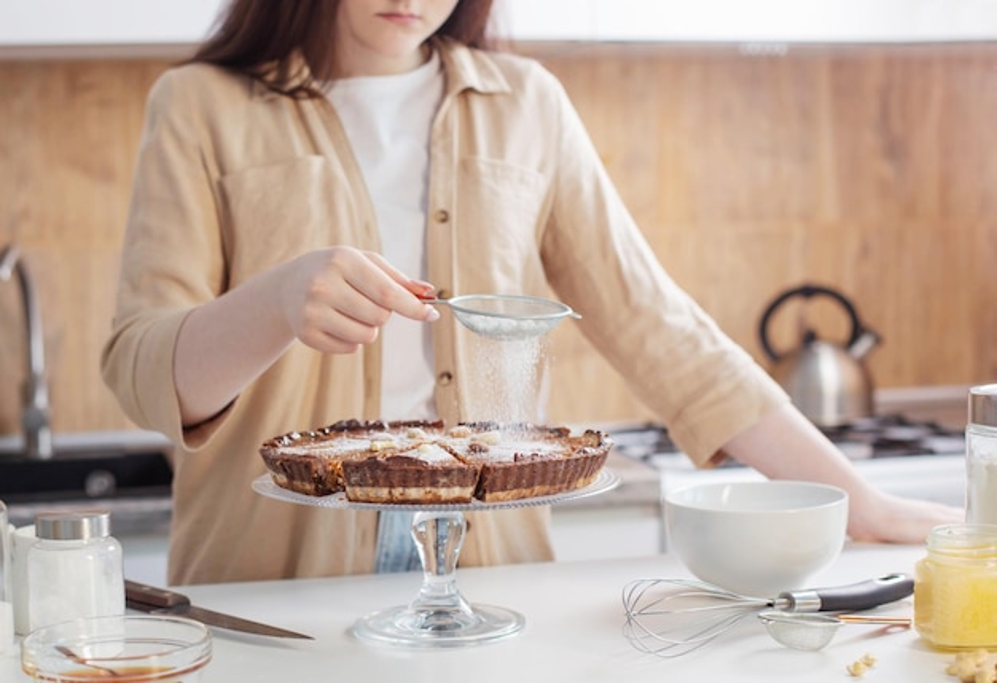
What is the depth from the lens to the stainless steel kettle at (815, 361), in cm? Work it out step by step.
Edge pixels: (820, 285), (820, 427)
Actual span across the view ≈ 29.4 cm
Apparent span = 427 − 285 = 142 px
Focal length ≈ 1370 px
Distance from the camera = focal length × actual span ÷ apparent span = 1370 × 29.4 ÷ 142 = 283.6 cm
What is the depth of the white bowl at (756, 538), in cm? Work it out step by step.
Edge pixels: (667, 538), (846, 538)
Actual span across the view ≈ 16.2 cm
Apparent span = 846 − 667 = 179 px
Distance from the camera = focal length × actual span ÷ apparent span = 1370 × 16.2 ÷ 179 = 124.0 cm
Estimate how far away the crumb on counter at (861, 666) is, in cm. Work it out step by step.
Edge pixels: (848, 675), (875, 657)
Actual span across the view ≈ 2.6 cm
Apparent span = √((875 − 848)² + (675 − 657)²) = 32 px
Distance from the camera = focal length × actual span ÷ apparent span = 1370 × 2.6 ÷ 32 = 111.3 cm
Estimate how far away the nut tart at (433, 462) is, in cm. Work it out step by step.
Edge pixels: (261, 458), (604, 465)
Actual span across the view ≈ 30.0 cm
Apparent span = √((604 − 261)² + (465 − 458)²) = 343 px
Distance from the camera = focal length × actual span ÷ apparent span = 1370 × 30.0 ÷ 343 = 119.8 cm
